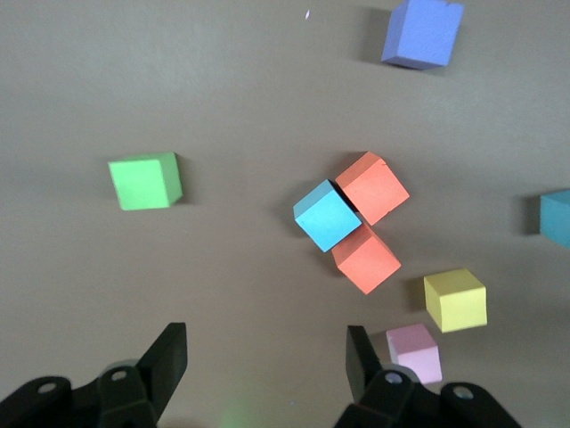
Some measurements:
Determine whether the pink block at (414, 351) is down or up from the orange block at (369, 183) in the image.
down
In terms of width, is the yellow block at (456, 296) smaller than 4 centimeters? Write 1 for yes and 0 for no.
0
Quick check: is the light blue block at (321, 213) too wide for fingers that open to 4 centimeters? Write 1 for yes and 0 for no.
1
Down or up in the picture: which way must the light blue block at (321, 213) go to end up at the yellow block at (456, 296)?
down
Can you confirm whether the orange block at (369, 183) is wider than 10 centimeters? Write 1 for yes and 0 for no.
0
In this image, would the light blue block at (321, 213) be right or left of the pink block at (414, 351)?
left
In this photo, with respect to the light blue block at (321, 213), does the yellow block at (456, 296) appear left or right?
right
